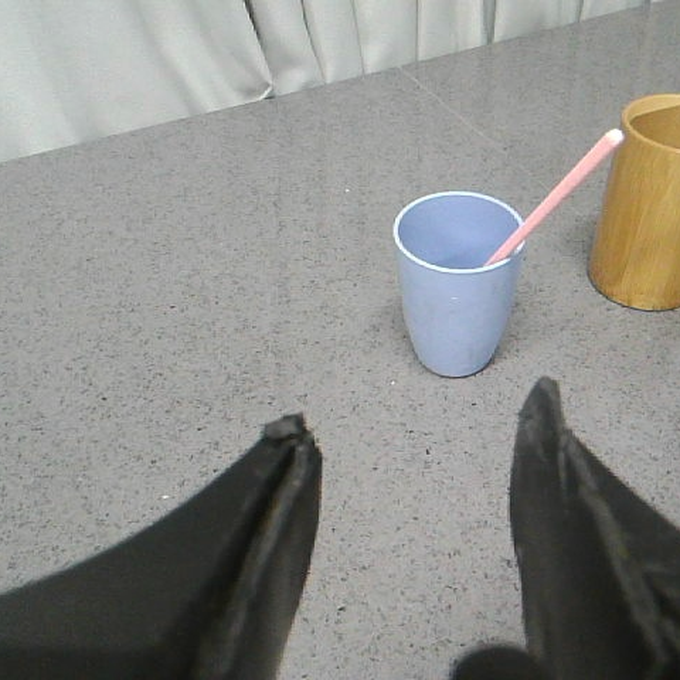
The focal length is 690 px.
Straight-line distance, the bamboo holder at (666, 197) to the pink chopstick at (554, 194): 13.6 centimeters.
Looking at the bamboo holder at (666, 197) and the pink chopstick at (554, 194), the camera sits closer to the pink chopstick.
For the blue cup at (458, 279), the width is 7.0 centimeters.
